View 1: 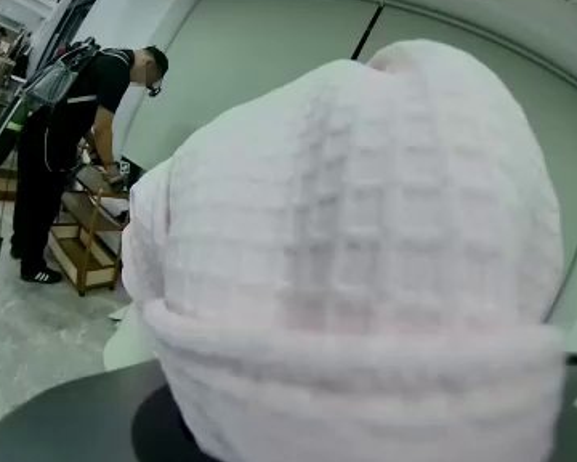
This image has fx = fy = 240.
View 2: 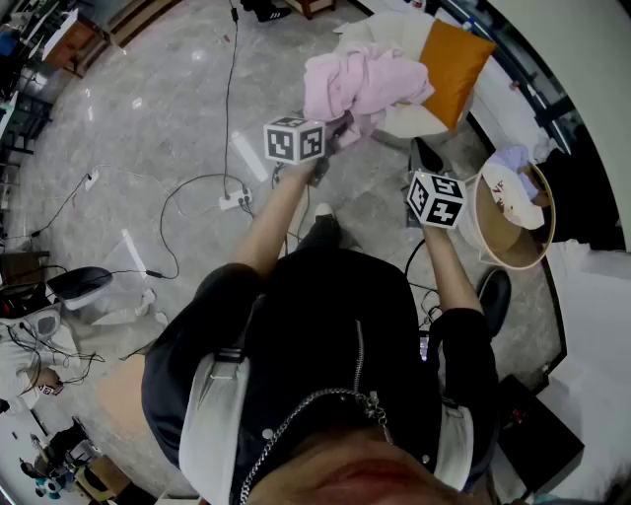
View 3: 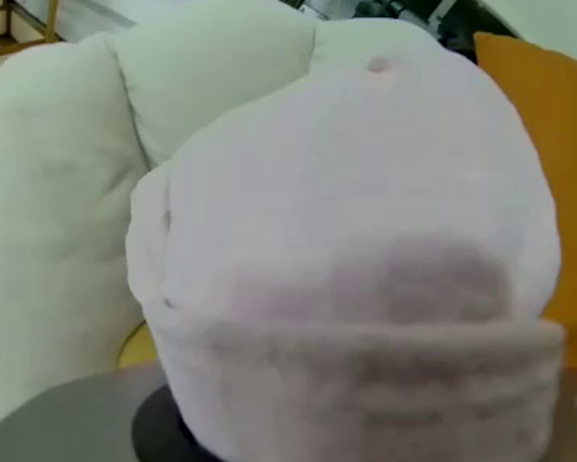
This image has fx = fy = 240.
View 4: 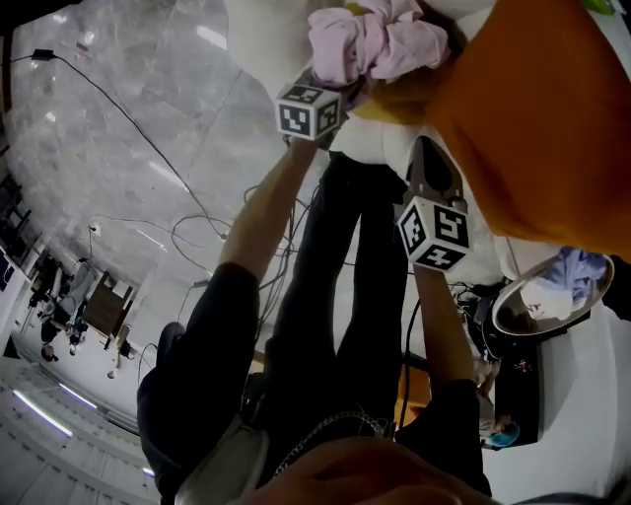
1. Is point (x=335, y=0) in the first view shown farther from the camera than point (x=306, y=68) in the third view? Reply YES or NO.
YES
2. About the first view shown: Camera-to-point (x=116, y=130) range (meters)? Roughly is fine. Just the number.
1.9
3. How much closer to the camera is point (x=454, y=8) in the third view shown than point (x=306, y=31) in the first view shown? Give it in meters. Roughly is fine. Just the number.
0.9
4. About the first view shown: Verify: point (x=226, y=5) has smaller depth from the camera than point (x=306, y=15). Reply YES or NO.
NO
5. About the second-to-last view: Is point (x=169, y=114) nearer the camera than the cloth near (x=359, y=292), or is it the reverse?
cloth near (x=359, y=292)
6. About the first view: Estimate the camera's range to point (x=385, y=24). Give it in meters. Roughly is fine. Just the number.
1.2
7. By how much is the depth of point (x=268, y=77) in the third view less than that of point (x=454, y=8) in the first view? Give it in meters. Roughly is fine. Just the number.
0.6
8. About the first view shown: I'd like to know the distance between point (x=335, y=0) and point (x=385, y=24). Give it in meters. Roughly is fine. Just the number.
0.5
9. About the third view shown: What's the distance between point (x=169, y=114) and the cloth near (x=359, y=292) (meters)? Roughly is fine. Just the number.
0.3
